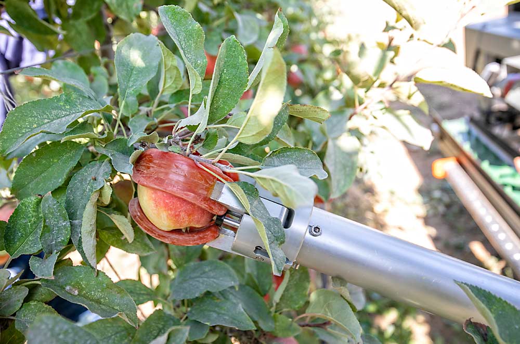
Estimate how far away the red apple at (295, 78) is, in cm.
120.0
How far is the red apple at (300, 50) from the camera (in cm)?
138.6
